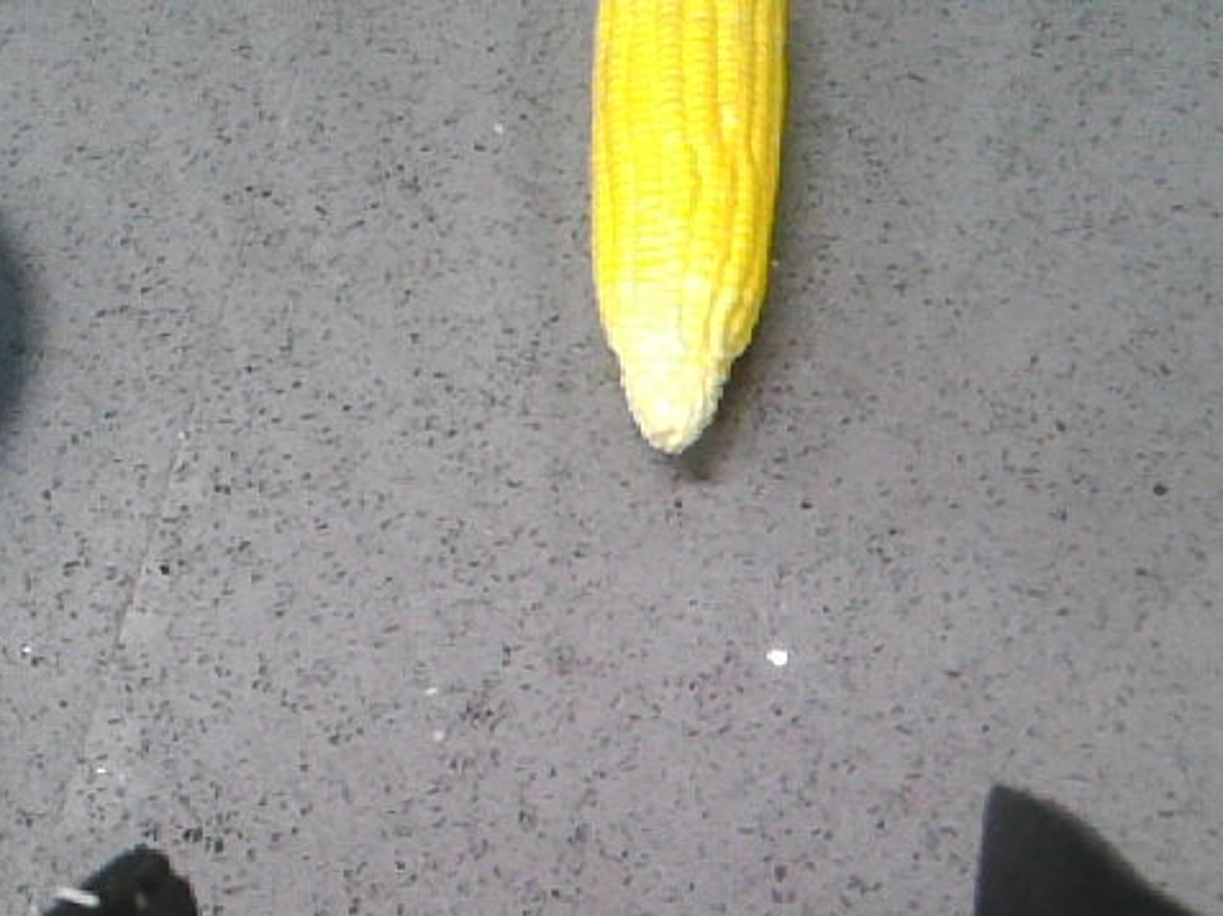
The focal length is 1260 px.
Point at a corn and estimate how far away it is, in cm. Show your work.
Location: (690, 70)
Opposite edges: (593, 225), (770, 225)
Size in pixels = 770 - 593 = 177 px
Real size ≈ 4.2 cm
Depth = focal length × real size / size in pixels = 1260 × 4.2 / 177 = 29.9 cm
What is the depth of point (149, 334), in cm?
33.0
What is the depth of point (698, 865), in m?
0.256
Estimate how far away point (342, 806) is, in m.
0.265
